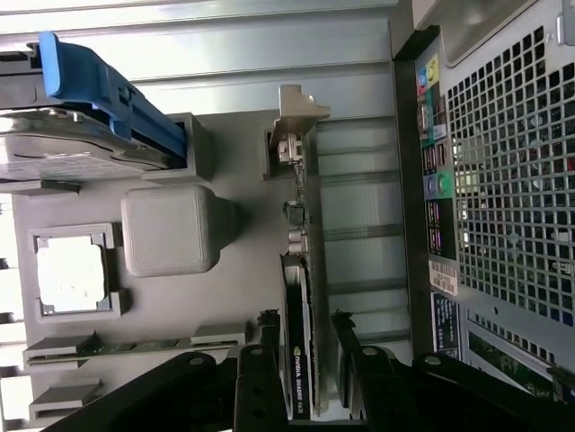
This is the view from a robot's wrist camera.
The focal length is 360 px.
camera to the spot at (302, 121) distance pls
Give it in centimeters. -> about 14.2cm
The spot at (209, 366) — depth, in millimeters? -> about 97mm
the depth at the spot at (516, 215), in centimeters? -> about 15.5cm
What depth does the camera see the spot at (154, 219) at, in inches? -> about 4.4in
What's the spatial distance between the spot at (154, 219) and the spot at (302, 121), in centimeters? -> about 6.9cm
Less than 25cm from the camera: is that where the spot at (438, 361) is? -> yes
